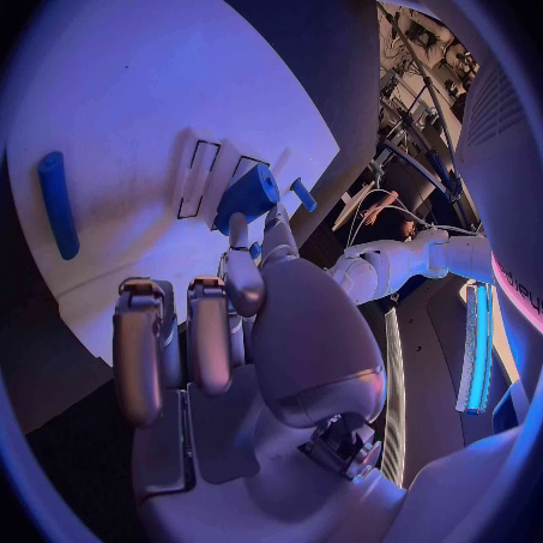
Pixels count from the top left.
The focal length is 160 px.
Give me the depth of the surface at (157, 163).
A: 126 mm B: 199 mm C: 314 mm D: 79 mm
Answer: D
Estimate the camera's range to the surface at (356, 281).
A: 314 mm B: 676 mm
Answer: A
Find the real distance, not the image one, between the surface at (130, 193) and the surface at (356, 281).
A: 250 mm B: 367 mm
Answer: B
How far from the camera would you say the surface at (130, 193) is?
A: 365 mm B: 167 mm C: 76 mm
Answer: C
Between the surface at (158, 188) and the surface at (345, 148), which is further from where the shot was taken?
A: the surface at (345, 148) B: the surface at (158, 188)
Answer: A
